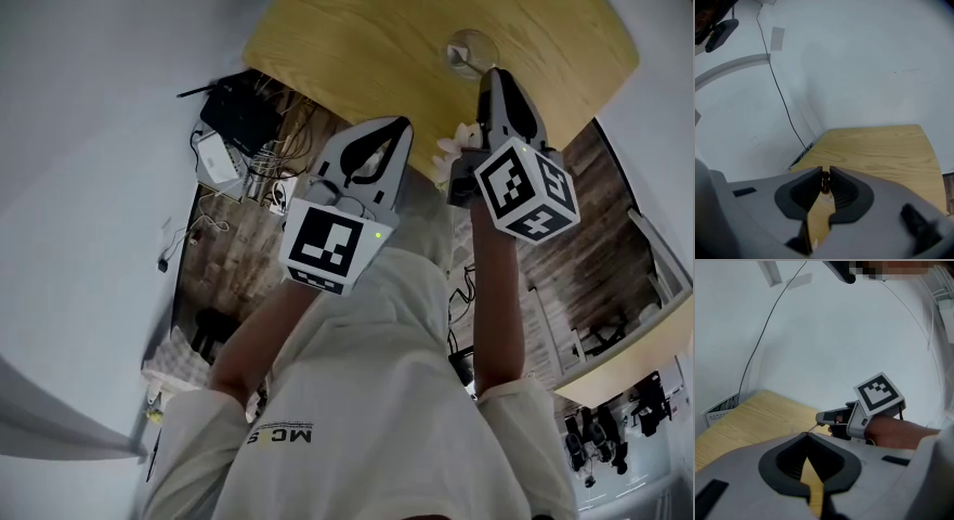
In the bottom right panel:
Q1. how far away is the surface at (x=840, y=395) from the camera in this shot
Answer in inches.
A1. 27.1 inches

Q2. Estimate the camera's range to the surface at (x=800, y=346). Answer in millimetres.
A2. 515 millimetres

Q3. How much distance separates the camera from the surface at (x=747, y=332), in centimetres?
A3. 28.6 centimetres

